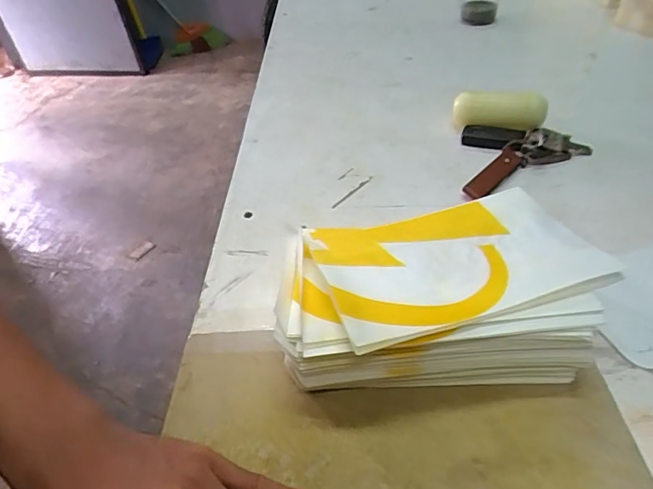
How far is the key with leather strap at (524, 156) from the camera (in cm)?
49.3
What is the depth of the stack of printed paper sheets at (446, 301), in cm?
32.9
